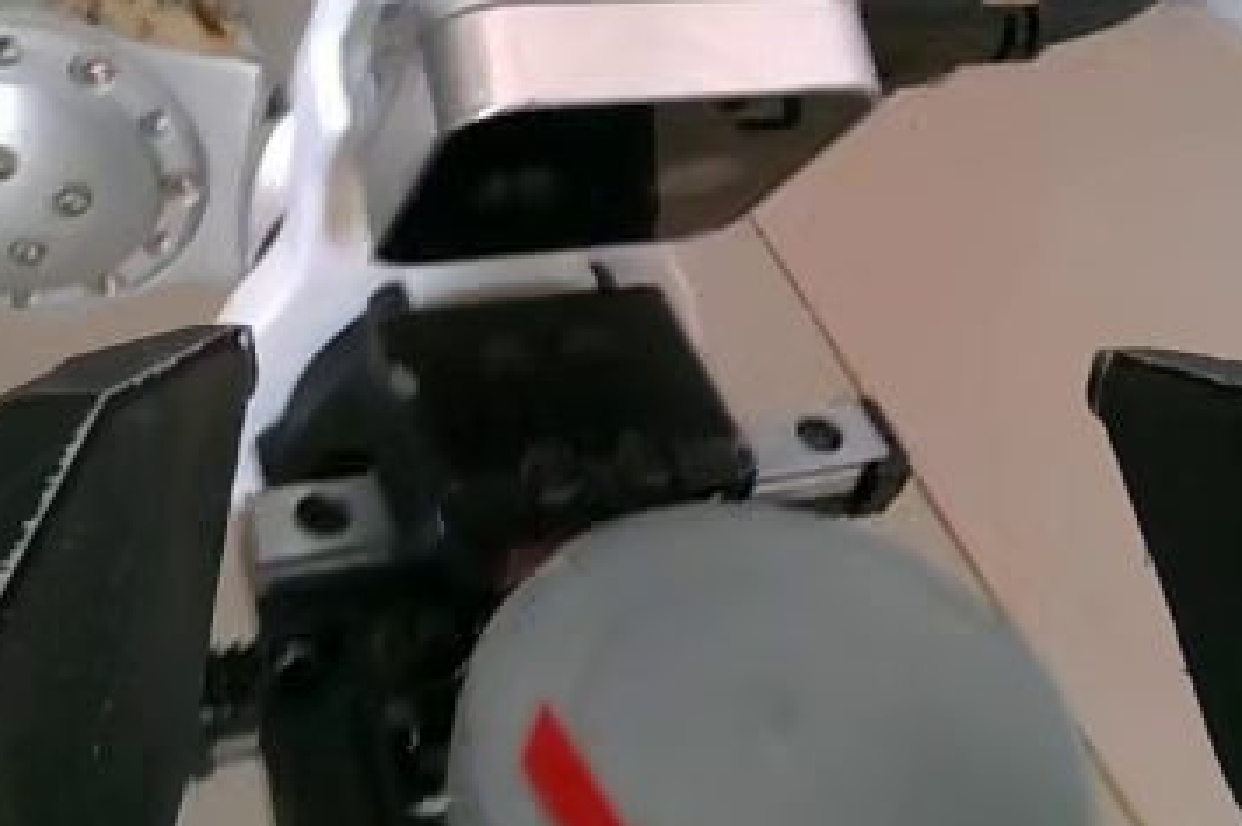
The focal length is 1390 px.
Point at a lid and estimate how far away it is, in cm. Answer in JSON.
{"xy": [746, 750], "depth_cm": 10.0}
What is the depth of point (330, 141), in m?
0.145
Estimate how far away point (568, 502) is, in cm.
14.0
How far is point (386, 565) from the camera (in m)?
0.138
